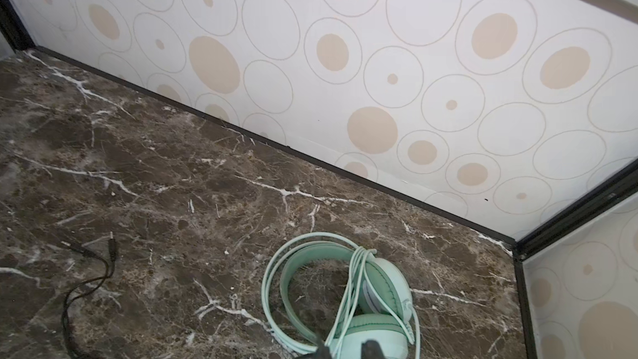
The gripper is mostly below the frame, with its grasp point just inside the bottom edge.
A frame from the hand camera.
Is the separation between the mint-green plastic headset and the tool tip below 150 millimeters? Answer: no
